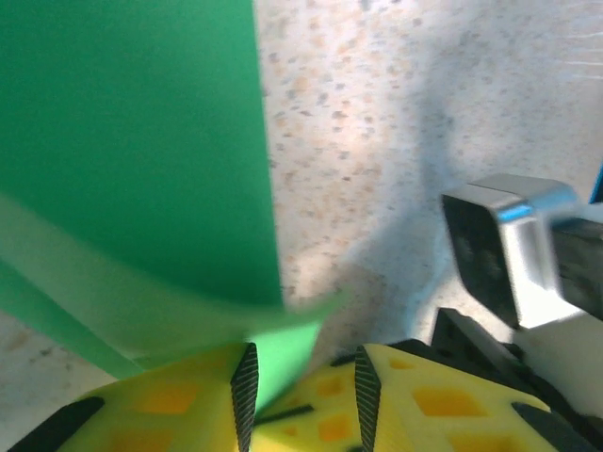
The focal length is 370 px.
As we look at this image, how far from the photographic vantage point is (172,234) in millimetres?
84

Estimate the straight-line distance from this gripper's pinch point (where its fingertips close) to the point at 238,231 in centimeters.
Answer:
3.7

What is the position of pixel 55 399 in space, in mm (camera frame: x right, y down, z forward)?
(-53, 37, 78)

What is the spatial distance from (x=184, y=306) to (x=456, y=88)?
0.444 ft

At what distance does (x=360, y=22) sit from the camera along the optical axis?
104mm

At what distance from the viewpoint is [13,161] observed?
0.061 meters

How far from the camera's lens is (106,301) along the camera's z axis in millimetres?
78

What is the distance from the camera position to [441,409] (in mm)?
70

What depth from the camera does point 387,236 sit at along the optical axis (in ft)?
0.490

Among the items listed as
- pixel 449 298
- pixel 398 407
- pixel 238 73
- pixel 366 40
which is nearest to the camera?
pixel 398 407

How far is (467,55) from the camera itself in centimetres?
15.0

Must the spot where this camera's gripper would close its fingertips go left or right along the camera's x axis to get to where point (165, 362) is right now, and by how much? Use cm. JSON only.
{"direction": "left", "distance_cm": 3.6}

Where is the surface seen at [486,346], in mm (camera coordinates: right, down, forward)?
(71, 46, 140)

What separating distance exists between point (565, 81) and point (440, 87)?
6.56 inches

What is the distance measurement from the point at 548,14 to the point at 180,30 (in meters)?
0.210

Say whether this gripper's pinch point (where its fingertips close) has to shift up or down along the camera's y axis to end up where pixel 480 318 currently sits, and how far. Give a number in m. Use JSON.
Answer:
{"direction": "down", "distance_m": 0.036}

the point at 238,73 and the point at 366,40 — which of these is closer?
the point at 238,73

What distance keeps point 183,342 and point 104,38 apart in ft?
0.231

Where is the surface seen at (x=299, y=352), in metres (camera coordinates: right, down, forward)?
(-0.001, 0.046, 0.132)

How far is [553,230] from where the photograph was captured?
9.6 centimetres

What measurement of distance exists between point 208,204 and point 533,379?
0.124m

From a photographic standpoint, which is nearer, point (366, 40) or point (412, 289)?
point (366, 40)

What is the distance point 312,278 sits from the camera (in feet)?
0.408

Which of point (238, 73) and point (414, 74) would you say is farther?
point (414, 74)

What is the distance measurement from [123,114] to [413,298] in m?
0.155

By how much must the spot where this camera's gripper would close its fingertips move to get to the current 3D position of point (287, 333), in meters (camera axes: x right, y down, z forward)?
(-0.006, 0.002, 0.031)

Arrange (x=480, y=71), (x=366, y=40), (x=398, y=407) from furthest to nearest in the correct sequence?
(x=480, y=71), (x=366, y=40), (x=398, y=407)
